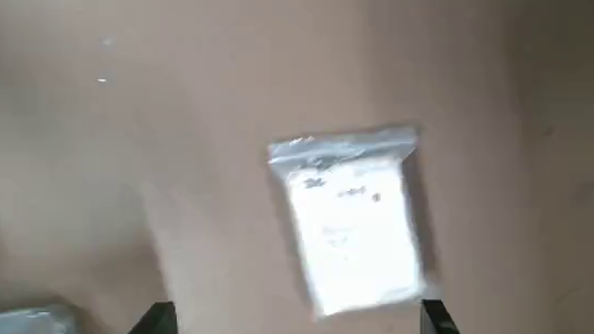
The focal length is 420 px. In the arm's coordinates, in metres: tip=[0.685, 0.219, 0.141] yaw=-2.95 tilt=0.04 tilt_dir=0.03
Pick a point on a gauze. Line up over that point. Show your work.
Gauze: pixel (356, 217)
Spot straight below the gripper: (320, 219)
Gap right in the image ~ 0.024 m
Gap up in the image ~ 0.002 m
Image right, in the arm's axes = (cos(yaw), sin(yaw)) = (cos(-2.95), sin(-2.95)) = (-0.982, -0.190)
Image up, in the arm's axes = (-sin(yaw), cos(yaw)) = (0.190, -0.982)
Move = gap right * image right + gap up * image up = 0.024 * (-0.982, -0.190) + 0.002 * (0.190, -0.982) = (-0.023, -0.007) m
New position = tip + move = (0.685, 0.219) + (-0.023, -0.007) = (0.662, 0.212) m
Distance to move = sqrt((-0.023)**2 + (-0.007)**2) = 0.024 m
Already lined up (within 0.02 m)? 0.024 >= 0.02, so no
